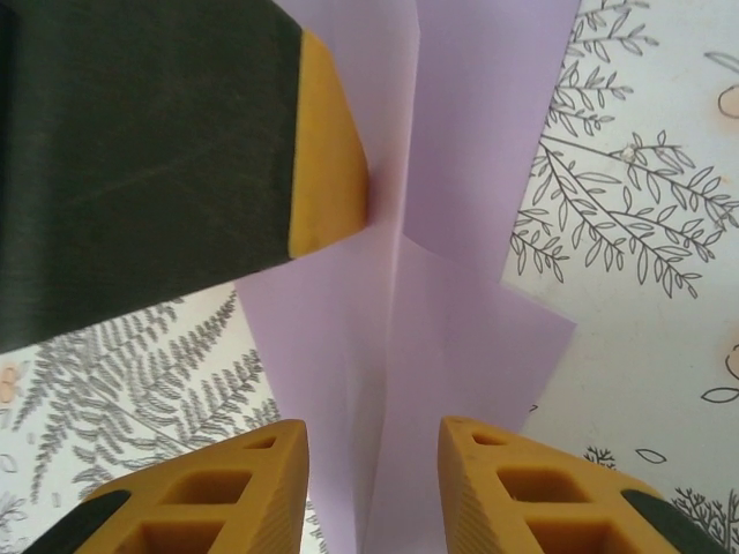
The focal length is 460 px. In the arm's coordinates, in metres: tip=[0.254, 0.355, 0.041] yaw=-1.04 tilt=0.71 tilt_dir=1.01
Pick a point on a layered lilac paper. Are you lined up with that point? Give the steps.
Layered lilac paper: at (388, 331)
Spot straight below the gripper: (412, 422)
Error right in the image ≈ -0.006 m
Error up in the image ≈ 0.023 m
Image right, in the arm's axes = (cos(yaw), sin(yaw)) = (cos(-1.04), sin(-1.04)) = (0.506, -0.862)
Image up, in the arm's axes = (-sin(yaw), cos(yaw)) = (0.862, 0.506)
Move = error right × image right + error up × image up = -0.006 × (0.506, -0.862) + 0.023 × (0.862, 0.506) = (0.017, 0.017) m
Goal = tip + move = (0.254, 0.355) + (0.017, 0.017) = (0.271, 0.372) m
Length of the move = √(0.017² + 0.017²) = 0.024 m
Lined up (within 0.02 m)? 0.024 ≥ 0.02, so no
